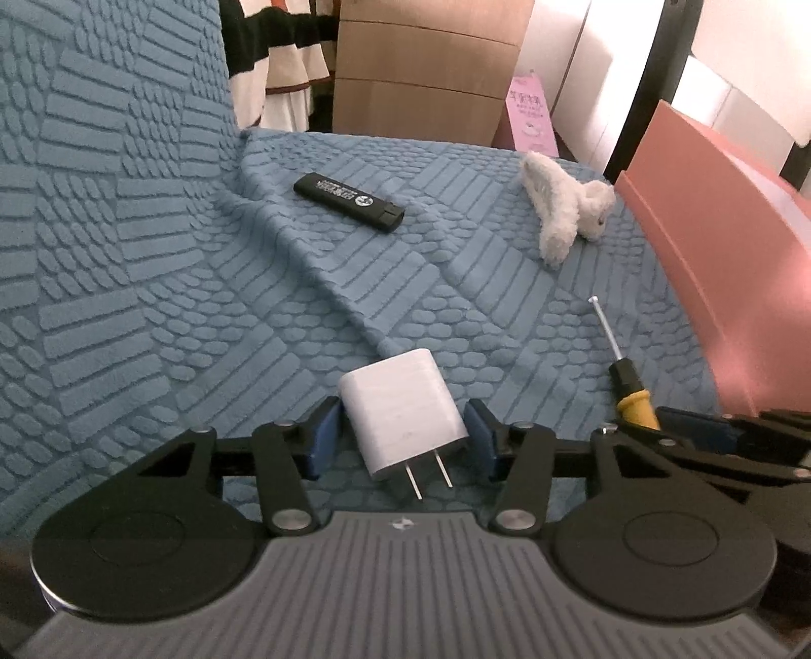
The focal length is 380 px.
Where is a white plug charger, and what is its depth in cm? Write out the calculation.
Location: (403, 411)
Edge pixels: (358, 446), (456, 408)
Apparent size = √((456 − 358)² + (446 − 408)²) = 105 px
Physical size ≈ 4.0 cm
Depth = focal length × physical size ÷ apparent size = 380 × 4.0 ÷ 105 = 14.5 cm
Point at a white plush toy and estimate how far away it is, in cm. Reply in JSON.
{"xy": [563, 213], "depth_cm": 22.6}
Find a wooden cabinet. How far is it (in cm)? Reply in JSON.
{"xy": [426, 81], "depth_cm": 75.1}
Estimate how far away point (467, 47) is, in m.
0.68
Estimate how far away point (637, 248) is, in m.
0.27
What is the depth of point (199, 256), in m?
0.22
